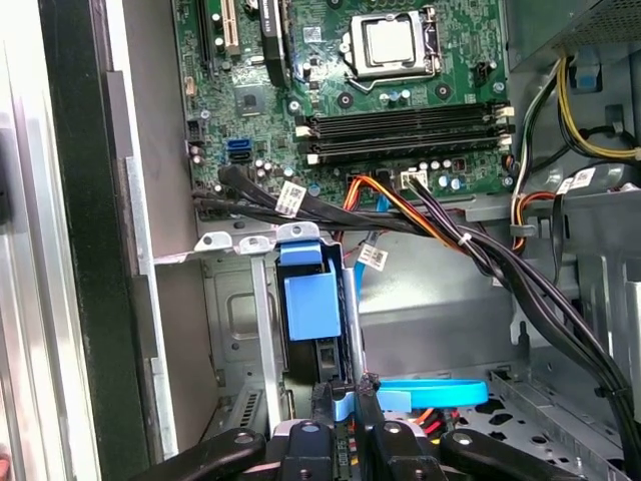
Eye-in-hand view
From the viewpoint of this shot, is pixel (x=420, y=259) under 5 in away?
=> No
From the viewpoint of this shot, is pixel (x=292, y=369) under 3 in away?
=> No
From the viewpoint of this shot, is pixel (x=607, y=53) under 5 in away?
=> No
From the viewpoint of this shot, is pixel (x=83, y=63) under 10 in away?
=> Yes
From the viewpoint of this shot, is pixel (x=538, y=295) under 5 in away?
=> No
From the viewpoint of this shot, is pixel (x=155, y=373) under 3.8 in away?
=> No
